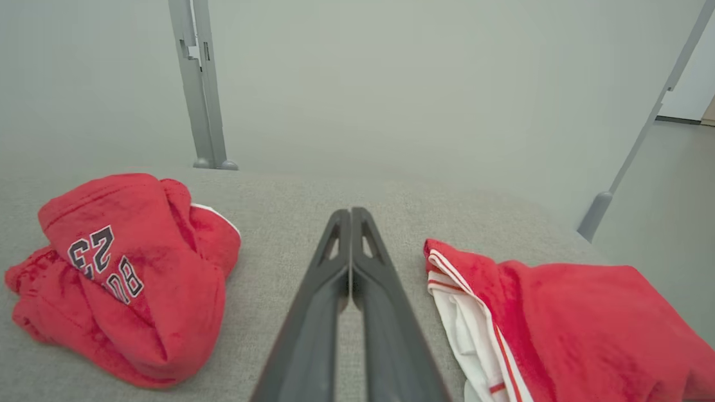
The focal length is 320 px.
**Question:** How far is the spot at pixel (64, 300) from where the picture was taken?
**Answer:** 0.192 m

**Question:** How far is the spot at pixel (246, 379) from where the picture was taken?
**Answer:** 0.202 m

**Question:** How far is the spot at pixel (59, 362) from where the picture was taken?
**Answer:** 0.192 m

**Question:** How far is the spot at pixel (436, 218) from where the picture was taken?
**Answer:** 0.389 m

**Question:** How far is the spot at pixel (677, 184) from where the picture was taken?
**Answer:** 1.901 m

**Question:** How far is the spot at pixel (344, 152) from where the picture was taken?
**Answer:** 0.747 m

